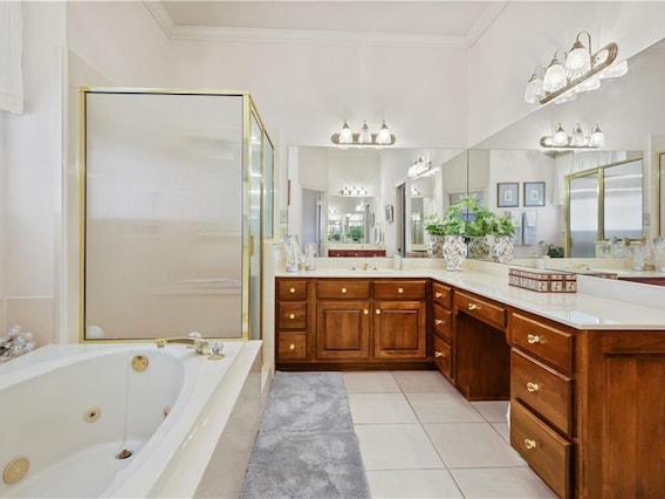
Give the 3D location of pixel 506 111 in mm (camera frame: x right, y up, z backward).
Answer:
(1328, 1051, -2757)

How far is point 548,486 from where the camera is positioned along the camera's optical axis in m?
1.47

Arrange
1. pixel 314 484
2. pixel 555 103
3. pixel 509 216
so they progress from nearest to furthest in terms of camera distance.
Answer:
pixel 314 484 → pixel 555 103 → pixel 509 216

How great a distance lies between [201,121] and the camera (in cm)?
197

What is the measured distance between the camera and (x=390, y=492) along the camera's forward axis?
1.53 metres

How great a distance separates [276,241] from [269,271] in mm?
465

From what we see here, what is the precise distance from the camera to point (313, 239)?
3362 millimetres

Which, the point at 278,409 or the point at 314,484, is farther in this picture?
the point at 278,409

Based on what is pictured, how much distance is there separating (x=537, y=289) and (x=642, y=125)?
35.1 inches

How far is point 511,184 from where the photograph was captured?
106 inches

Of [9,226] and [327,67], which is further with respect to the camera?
[327,67]

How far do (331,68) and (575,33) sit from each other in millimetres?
1889

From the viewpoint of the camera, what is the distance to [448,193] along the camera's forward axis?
130 inches

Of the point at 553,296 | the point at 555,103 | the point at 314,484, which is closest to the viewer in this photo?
the point at 314,484

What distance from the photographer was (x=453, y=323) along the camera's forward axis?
244 cm

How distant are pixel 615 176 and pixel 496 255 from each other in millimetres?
1173

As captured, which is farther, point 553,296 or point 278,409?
point 278,409

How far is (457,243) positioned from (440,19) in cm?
188

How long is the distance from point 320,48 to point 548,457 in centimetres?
335

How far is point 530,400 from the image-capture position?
5.09 ft

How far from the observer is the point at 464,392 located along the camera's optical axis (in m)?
2.46

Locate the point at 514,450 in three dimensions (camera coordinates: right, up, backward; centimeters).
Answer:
(90, -100, -179)

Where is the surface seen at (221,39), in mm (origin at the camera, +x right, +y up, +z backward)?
(-991, 1881, -3212)
